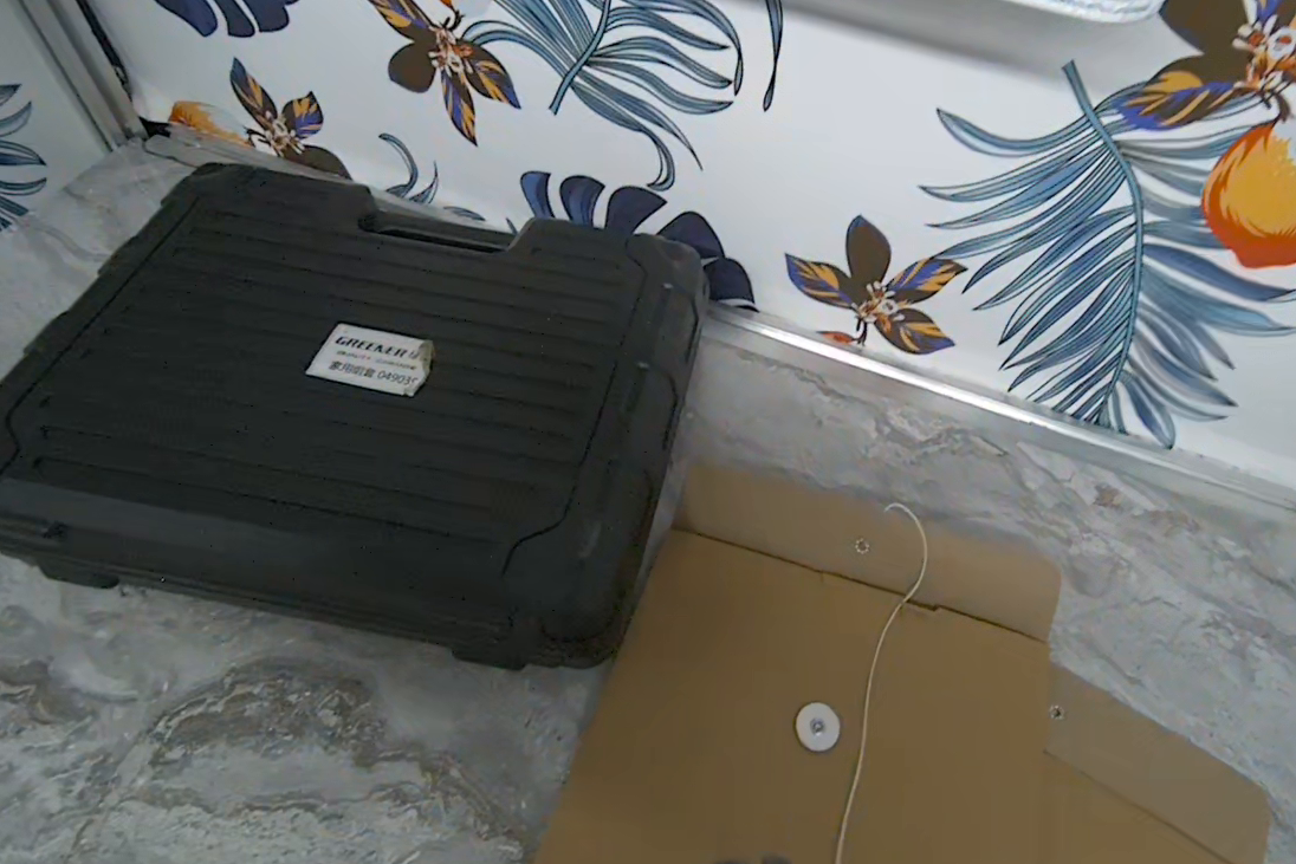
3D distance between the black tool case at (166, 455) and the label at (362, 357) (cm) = 10.7
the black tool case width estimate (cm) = 36.5
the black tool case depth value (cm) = 41.6
